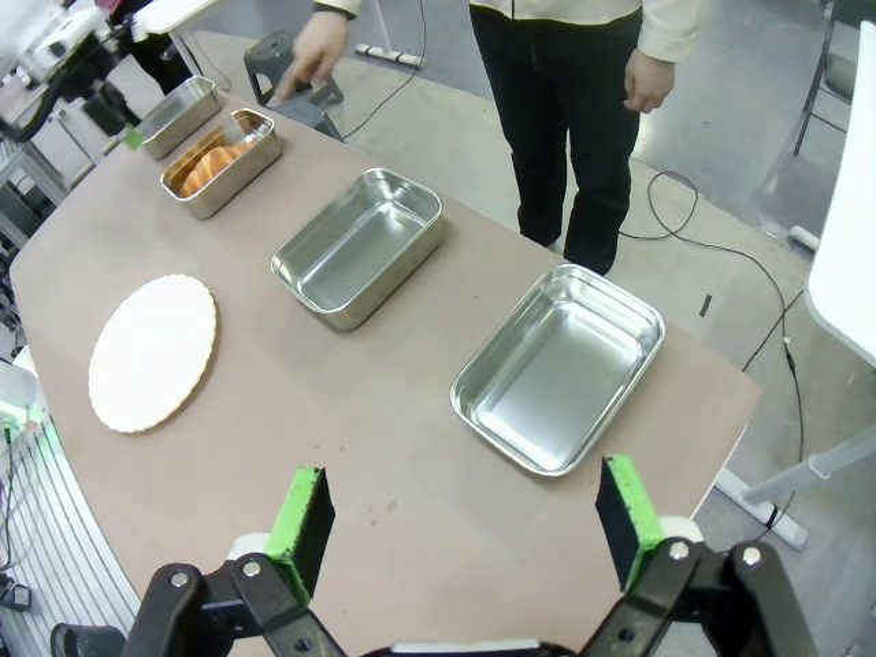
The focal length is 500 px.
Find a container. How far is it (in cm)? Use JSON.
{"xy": [542, 389], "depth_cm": 46.8}
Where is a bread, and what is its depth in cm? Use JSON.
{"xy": [221, 156], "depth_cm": 67.9}
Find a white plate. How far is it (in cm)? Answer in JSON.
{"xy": [153, 348], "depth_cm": 57.2}
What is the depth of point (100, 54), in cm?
43.4
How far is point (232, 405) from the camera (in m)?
0.521
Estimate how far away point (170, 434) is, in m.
0.518
